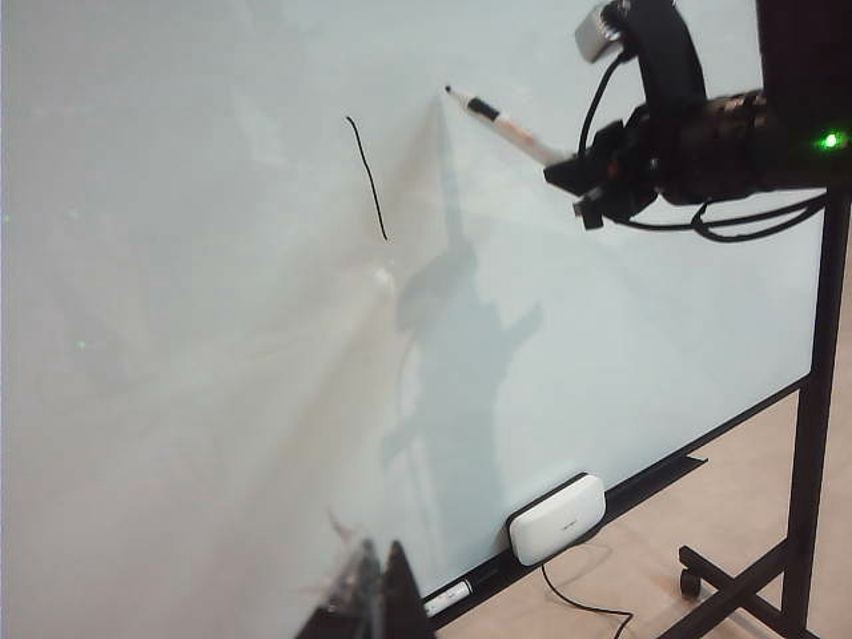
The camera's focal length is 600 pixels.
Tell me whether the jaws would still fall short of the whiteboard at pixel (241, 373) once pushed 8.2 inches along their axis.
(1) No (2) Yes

2

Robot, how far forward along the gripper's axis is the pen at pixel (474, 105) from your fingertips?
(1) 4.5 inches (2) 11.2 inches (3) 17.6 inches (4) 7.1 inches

3

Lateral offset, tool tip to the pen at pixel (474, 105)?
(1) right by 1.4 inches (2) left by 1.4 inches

1

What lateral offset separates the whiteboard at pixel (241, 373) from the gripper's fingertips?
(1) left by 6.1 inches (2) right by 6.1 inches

1

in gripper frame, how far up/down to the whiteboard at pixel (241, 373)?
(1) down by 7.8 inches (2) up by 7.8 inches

1

